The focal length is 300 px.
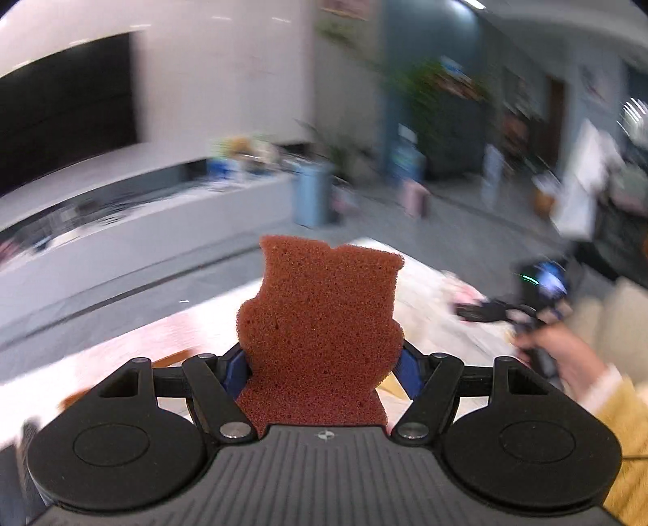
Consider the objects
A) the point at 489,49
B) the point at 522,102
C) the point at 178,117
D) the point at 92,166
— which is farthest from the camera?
the point at 522,102

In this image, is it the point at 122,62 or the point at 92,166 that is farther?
the point at 92,166

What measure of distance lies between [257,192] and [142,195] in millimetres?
736

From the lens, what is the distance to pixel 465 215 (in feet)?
6.242

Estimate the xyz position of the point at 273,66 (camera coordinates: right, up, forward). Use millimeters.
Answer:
(-342, 1381, 1681)

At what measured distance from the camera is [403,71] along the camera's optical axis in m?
2.260

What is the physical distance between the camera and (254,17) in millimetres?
1415

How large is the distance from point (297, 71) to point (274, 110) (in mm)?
342

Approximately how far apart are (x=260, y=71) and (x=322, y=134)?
2.282ft

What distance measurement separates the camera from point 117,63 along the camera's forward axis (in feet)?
3.364

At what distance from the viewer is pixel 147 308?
1098 mm

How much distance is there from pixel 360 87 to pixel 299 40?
2.208 feet

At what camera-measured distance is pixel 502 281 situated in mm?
1224

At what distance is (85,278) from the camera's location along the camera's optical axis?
1300 millimetres

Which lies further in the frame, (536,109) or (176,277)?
(536,109)

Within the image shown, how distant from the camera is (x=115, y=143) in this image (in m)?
1.253

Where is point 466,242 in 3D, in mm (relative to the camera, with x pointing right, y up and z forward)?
(800, 154, 1559)

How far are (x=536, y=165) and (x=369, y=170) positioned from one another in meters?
2.797

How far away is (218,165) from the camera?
1.798 metres

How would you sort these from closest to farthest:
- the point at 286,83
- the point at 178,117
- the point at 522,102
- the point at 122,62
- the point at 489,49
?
the point at 122,62 → the point at 178,117 → the point at 286,83 → the point at 489,49 → the point at 522,102

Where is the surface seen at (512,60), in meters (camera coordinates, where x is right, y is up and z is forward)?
(2.666, 2.979, 2.855)

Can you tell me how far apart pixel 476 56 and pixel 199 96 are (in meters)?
3.294
